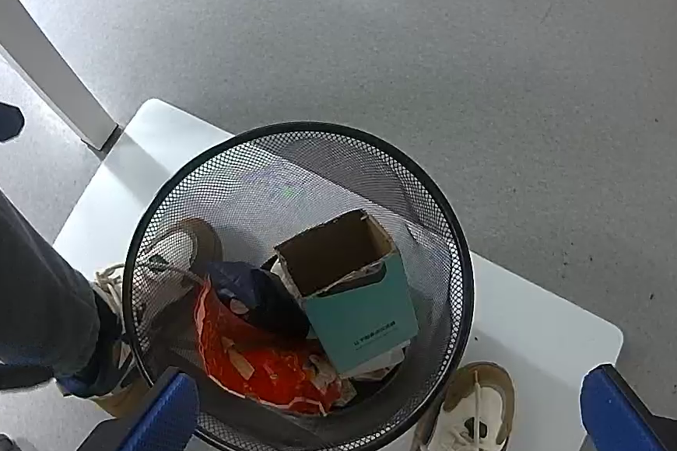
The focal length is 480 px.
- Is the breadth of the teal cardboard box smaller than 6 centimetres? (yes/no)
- no
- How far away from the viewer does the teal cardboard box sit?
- Looks like 36.5 centimetres.
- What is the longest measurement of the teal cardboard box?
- Estimated 11.8 centimetres.
